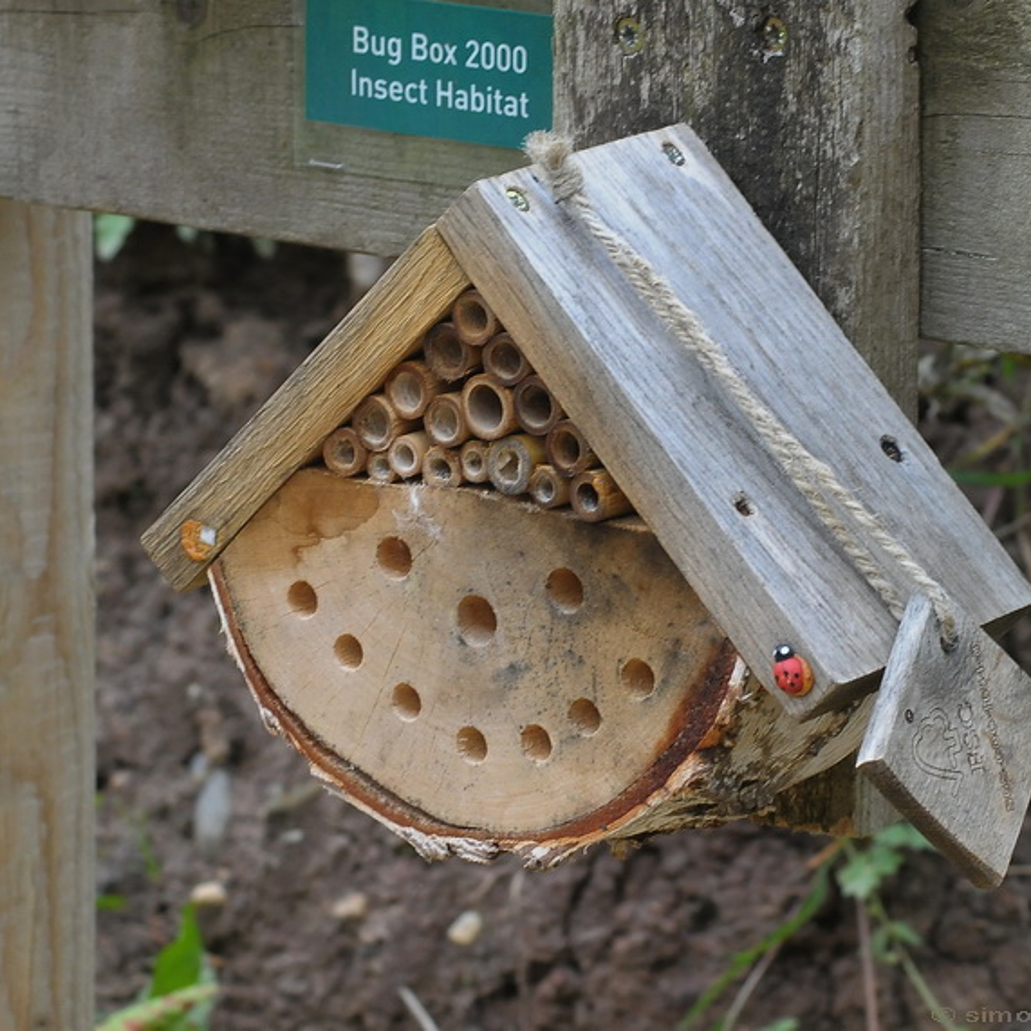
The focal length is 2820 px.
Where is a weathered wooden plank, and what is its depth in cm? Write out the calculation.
Position in the image: (701, 425)
Endpoints: (528, 176), (983, 620)
Apparent size = sqrt((983 - 528)**2 + (620 - 176)**2) = 636 px
True size ~ 15.9 cm
Depth = focal length * true size / apparent size = 2820 * 15.9 / 636 = 70.5 cm
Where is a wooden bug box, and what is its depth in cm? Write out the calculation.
Position in the image: (571, 524)
Endpoints: (224, 625), (910, 430)
Apparent size = sqrt((910 - 224)**2 + (625 - 430)**2) = 713 px
True size ~ 18.5 cm
Depth = focal length * true size / apparent size = 2820 * 18.5 / 713 = 73.2 cm
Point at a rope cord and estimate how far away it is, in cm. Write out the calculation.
Position in the image: (743, 396)
Endpoints: (529, 136), (952, 645)
Apparent size = sqrt((952 - 529)**2 + (645 - 136)**2) = 662 px
True size ~ 16.4 cm
Depth = focal length * true size / apparent size = 2820 * 16.4 / 662 = 69.9 cm
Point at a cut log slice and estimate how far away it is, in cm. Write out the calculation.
Position in the image: (472, 658)
Endpoints: (212, 575), (706, 733)
Apparent size = sqrt((706 - 212)**2 + (733 - 575)**2) = 519 px
True size ~ 13.9 cm
Depth = focal length * true size / apparent size = 2820 * 13.9 / 519 = 75.5 cm
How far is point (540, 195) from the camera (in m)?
0.71
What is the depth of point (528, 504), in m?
0.73
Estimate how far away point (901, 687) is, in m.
0.66
